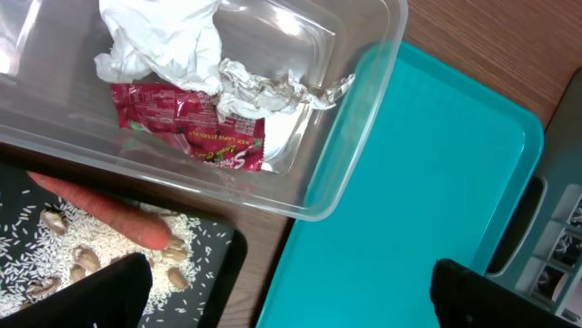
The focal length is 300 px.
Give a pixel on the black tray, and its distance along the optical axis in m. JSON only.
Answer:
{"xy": [237, 265], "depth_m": 0.320}

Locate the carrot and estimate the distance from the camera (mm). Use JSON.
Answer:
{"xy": [101, 214], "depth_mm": 260}

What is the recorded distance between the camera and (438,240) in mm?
402

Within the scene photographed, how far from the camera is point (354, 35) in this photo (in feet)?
1.020

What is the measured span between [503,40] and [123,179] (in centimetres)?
47.1

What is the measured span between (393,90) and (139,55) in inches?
10.25

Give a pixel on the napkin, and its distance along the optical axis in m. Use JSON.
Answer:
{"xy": [165, 37], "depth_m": 0.239}

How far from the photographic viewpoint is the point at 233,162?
264 mm

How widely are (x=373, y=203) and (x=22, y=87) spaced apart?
0.365 metres

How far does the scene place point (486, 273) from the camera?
42.1 cm

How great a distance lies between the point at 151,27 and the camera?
23.4 centimetres

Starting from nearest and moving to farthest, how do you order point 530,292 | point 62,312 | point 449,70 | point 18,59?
point 62,312
point 18,59
point 449,70
point 530,292

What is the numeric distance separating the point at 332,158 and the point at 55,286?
303mm

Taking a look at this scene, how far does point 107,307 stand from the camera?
7.5 cm

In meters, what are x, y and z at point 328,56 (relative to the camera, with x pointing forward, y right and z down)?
(0.310, 0.039, -0.114)

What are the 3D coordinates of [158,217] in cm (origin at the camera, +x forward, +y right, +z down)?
(29.2, -13.2, 5.2)

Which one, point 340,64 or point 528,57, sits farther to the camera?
point 528,57

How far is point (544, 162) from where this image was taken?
405 mm

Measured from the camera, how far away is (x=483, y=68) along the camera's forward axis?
37.0 centimetres

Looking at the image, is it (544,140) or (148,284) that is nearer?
(148,284)
